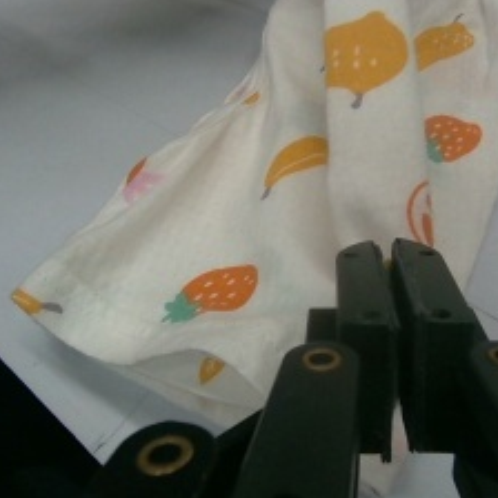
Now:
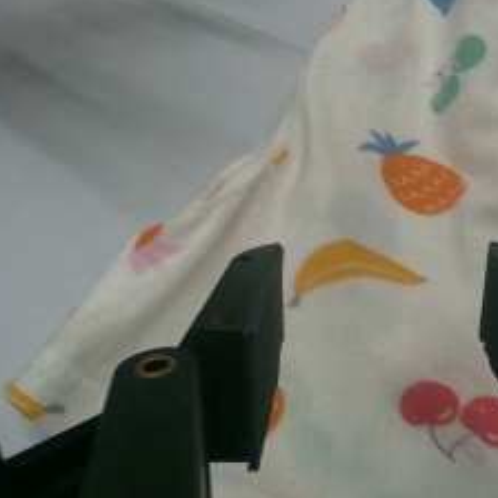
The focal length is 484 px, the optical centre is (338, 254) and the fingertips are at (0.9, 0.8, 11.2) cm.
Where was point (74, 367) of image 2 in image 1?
[68, 271]
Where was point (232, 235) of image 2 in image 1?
[213, 165]
